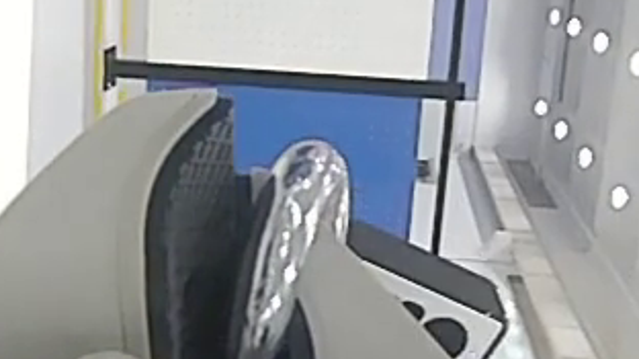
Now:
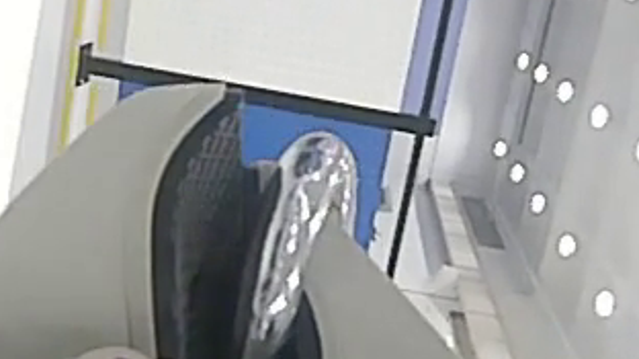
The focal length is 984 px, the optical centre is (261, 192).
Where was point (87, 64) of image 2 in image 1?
[112, 67]
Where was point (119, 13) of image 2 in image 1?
[139, 12]
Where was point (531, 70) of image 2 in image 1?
[564, 25]
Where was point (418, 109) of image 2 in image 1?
[447, 76]
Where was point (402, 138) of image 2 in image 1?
[433, 106]
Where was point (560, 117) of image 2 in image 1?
[598, 69]
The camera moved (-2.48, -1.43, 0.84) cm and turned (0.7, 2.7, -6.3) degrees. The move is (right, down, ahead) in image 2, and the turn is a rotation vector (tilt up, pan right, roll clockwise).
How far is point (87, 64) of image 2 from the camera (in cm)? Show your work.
Same point in image 1: (112, 67)
Lens distortion: small
With the camera's turn undone = (112, 67) rotated by (-0.7, -2.7, 6.3) degrees = (79, 60)
Parallax in x = 79 - 87 = -8 px, too small to triangulate
Depth: about 322.6 cm
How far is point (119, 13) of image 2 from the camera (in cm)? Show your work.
Same point in image 1: (139, 12)
Lens distortion: small
With the camera's turn undone = (139, 12) rotated by (-0.7, -2.7, 6.3) degrees = (112, 8)
Parallax in x = 112 - 119 = -7 px, too small to triangulate
Depth: about 324.5 cm
